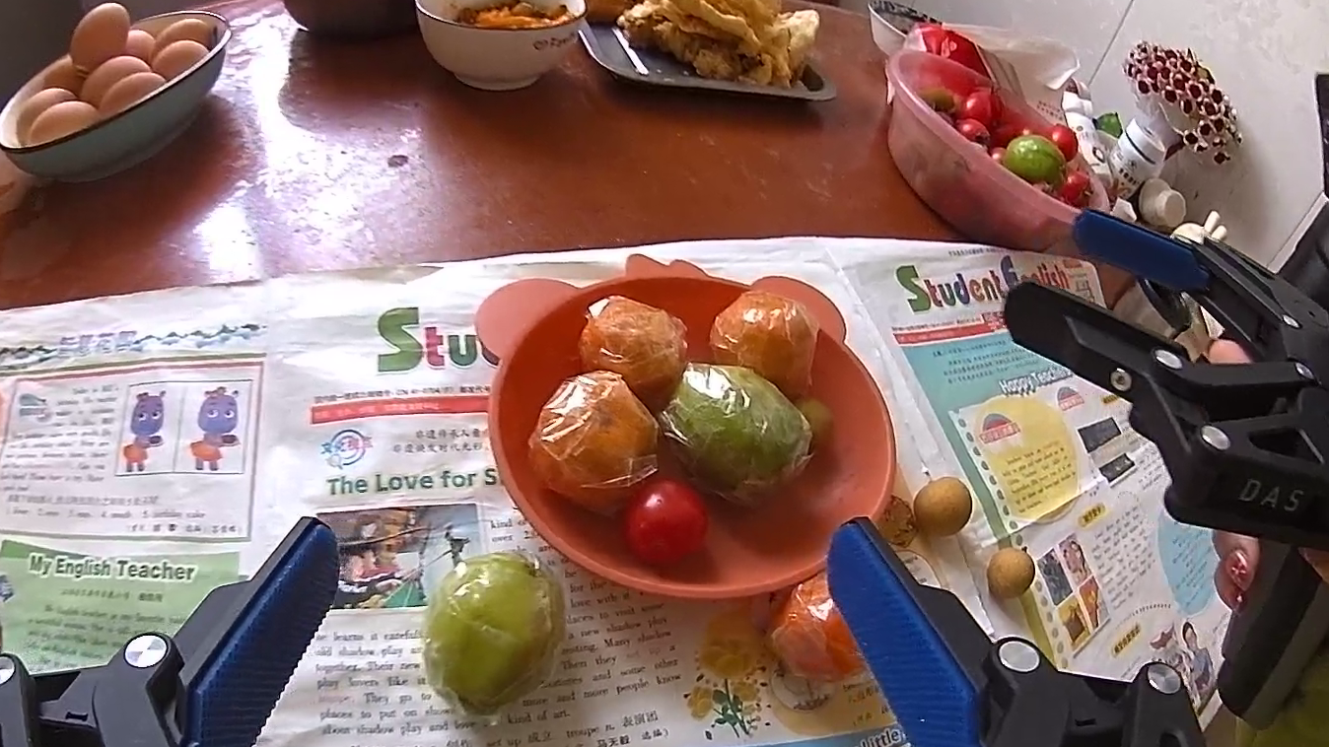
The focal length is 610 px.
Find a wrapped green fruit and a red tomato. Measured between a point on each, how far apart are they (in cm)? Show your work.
Wrapped green fruit: at (734, 434), depth ≈ 19.7 cm
Red tomato: at (665, 522), depth ≈ 18.9 cm
Difference across the image ≈ 3.6 cm
Depth difference = 19.7 - 18.9 = 0.8 cm
Total distance = √(difference across the image² + depth difference²) = √(3.6² + 0.8²) = 3.7 cm
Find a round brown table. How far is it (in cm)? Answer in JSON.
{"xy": [384, 168], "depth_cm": 31.9}
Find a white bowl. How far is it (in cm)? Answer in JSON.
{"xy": [503, 30], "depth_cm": 32.2}
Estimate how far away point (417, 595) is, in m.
0.19
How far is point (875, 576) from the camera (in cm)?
9.2
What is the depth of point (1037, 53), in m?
0.37
